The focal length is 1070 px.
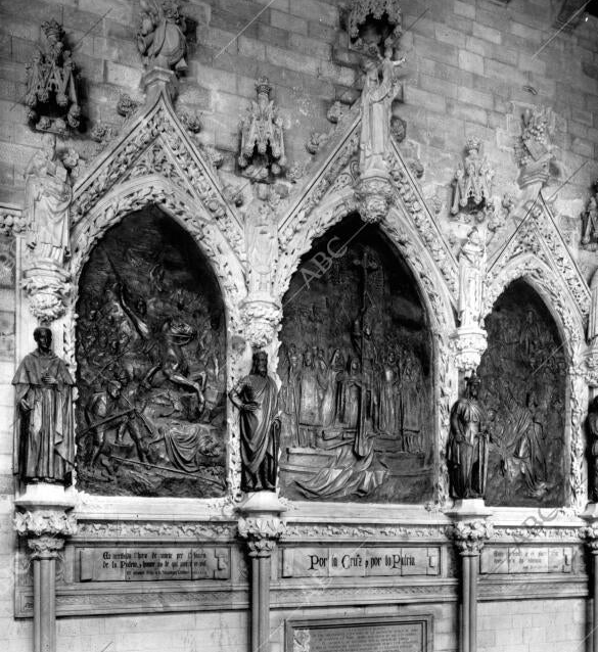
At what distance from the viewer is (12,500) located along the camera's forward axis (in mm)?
8884

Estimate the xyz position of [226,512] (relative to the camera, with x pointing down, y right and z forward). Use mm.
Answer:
(1733, -674, 9957)

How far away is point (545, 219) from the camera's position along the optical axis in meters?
12.5

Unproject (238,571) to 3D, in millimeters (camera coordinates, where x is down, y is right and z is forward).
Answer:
(2277, -559, 9926)

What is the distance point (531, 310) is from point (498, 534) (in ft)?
8.83

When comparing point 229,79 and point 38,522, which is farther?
point 229,79

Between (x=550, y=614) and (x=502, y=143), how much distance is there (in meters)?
5.47

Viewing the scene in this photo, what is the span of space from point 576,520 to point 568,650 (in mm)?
1461

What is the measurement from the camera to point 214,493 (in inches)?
394

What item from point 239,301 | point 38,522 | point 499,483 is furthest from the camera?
point 499,483

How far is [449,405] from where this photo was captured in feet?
38.1

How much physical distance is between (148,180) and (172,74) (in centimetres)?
103

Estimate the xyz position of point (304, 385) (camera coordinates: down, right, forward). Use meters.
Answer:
(0.60, 0.05, 10.81)

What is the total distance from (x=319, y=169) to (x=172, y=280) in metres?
1.97

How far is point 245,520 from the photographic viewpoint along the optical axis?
387 inches

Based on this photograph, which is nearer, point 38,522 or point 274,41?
point 38,522

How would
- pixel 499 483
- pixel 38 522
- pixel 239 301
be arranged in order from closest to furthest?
pixel 38 522
pixel 239 301
pixel 499 483

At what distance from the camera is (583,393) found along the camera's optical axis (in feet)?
42.0

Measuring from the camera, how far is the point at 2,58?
368 inches

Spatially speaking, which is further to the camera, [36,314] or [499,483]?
[499,483]

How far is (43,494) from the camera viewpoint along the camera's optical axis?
8.73 metres

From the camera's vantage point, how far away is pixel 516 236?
485 inches

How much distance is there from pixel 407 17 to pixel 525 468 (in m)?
5.32
